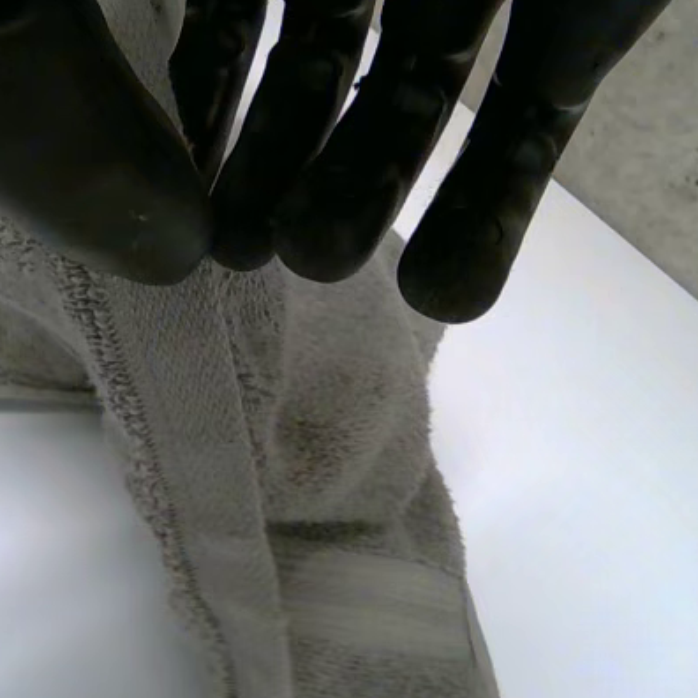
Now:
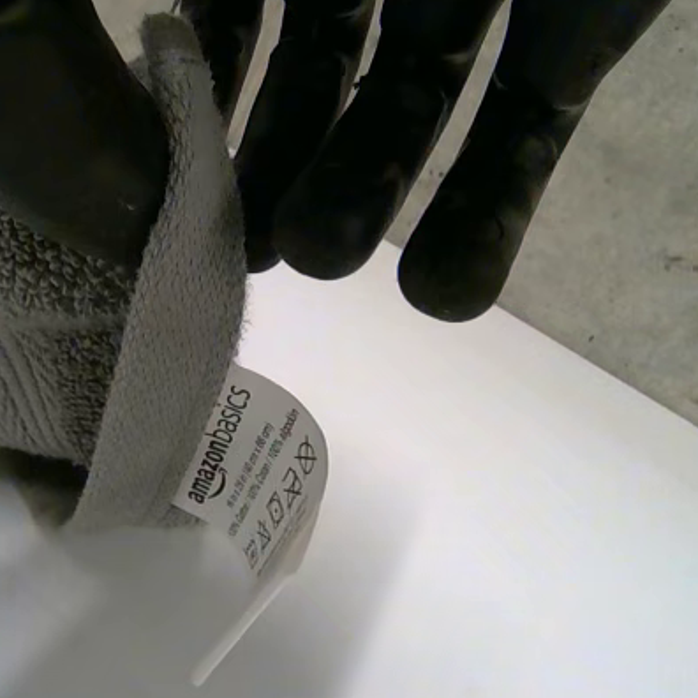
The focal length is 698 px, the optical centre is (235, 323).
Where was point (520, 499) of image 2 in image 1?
[679, 535]
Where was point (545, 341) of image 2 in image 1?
out of view
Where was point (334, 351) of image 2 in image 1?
[542, 367]
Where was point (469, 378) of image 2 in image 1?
[667, 406]
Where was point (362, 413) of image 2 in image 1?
[555, 433]
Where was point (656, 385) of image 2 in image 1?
out of view
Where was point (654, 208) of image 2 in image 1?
out of view
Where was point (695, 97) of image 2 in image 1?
out of view
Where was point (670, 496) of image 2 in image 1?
out of view
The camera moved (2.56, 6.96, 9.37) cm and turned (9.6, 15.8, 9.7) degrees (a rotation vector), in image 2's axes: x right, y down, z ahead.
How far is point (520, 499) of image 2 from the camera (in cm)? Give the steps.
Match in image 1: (679, 535)
Lens distortion: small
Without the rotation = (679, 535) rotated by (-9.6, -15.8, -9.7) degrees = (495, 574)
Disparity in y = 574 - 499 = 75 px
Pixels from centre = 574 - 323 = 251 px
Depth = (focal length * move down - pixels from centre * move ahead) / disparity = (698 * 6.96 - 251 * 9.37) / 75 = (4858.08 - 2351.87) / 75 = 2506.21 / 75 = 33.4 cm
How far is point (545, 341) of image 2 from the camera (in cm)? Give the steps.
Match in image 1: out of view, so can't triangulate
Depth by eye: about 58.9 cm
